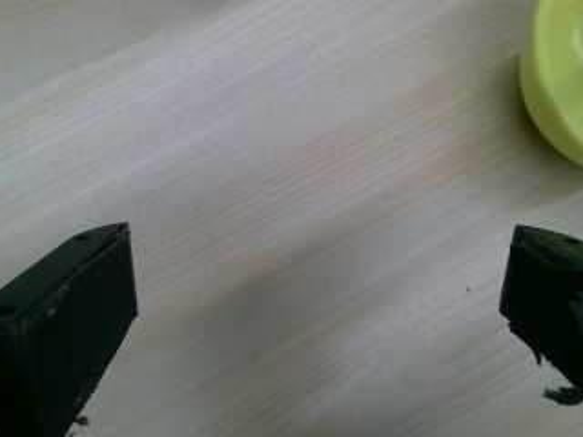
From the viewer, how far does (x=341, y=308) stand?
0.472 feet

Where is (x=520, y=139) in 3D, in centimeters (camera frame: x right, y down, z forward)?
(9.3, -3.2, 16.1)

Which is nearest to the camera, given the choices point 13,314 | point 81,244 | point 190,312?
point 13,314

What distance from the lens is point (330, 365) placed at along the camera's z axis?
0.462 feet

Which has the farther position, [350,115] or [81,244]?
[350,115]

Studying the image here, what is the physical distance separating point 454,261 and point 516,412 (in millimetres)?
59

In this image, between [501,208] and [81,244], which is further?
[501,208]

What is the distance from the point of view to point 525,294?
0.086 m

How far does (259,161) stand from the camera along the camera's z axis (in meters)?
0.148

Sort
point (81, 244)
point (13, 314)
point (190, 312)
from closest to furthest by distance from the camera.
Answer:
1. point (13, 314)
2. point (81, 244)
3. point (190, 312)

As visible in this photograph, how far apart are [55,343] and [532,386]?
0.159 m

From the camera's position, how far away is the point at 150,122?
14.6 cm

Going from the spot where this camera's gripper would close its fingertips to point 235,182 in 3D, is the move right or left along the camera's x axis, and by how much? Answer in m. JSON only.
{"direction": "left", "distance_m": 0.028}

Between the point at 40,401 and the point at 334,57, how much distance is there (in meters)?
0.146

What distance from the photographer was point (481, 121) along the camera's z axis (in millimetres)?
161

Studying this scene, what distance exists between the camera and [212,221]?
14.4cm

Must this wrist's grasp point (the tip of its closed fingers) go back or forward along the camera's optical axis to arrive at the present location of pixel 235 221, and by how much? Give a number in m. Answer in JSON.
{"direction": "forward", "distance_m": 0.031}

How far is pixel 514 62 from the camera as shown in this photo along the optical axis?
0.166 metres

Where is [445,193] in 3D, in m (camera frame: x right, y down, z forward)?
(0.060, -0.010, 0.154)

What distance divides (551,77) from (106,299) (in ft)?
0.458

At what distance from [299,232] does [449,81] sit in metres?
0.088

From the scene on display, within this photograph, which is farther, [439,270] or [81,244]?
[439,270]

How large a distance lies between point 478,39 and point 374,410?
0.153 m

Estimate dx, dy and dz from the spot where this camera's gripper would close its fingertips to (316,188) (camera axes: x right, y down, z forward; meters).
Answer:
(0.002, -0.019, 0.036)

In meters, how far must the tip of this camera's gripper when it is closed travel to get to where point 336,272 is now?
0.035

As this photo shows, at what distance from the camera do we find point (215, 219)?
0.144 m

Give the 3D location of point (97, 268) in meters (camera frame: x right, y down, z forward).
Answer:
(-0.038, 0.010, 0.076)
